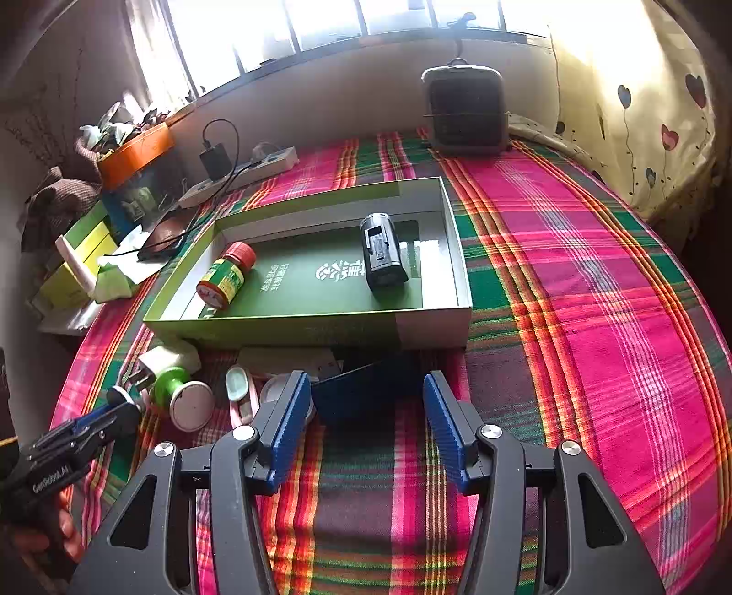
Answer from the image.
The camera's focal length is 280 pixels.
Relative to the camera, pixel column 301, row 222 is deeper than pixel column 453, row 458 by 18.9 cm.
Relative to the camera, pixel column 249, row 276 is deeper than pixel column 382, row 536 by 14.4 cm.
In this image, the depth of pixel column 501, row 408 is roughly 12.3 cm.
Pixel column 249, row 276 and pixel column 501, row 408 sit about 22.2 cm from each other.
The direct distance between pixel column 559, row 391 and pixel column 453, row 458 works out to 8.9 cm.
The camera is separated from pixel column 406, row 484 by 11.0 cm.
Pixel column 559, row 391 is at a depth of 11.8 cm.
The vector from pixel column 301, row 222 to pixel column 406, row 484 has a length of 23.9 cm.
